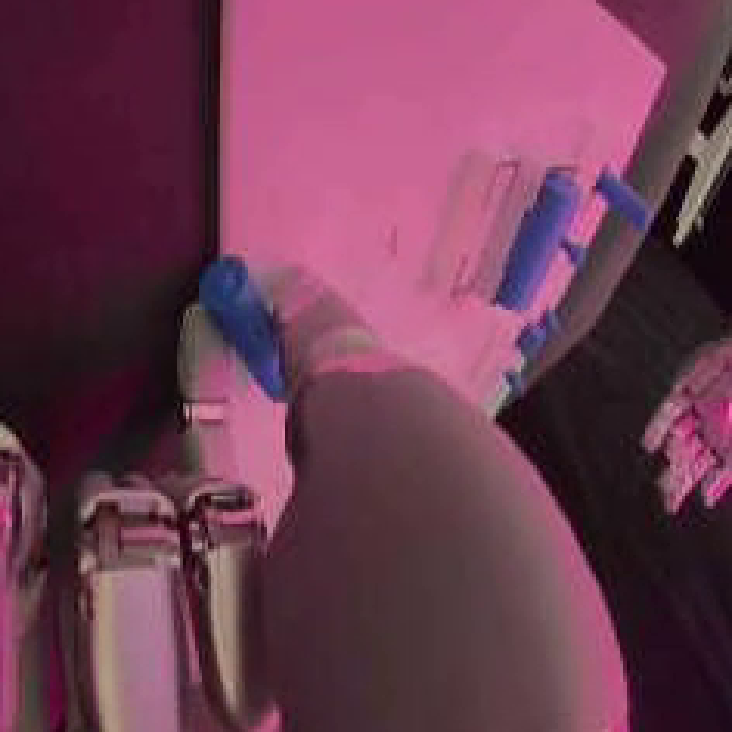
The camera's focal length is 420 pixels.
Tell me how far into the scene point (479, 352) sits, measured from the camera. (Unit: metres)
0.310 metres
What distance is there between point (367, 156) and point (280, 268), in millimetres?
40 millimetres
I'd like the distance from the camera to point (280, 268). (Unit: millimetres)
129 millimetres
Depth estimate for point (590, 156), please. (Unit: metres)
0.254 metres
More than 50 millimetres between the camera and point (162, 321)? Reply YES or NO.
YES
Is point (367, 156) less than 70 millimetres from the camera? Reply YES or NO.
NO
